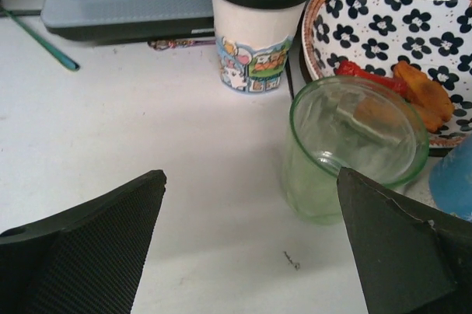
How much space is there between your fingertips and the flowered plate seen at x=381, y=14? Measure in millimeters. 266 millimetres
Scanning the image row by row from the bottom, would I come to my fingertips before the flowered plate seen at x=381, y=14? yes
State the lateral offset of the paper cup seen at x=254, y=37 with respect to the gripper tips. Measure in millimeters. 8 millimetres to the right
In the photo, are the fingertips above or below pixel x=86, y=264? above
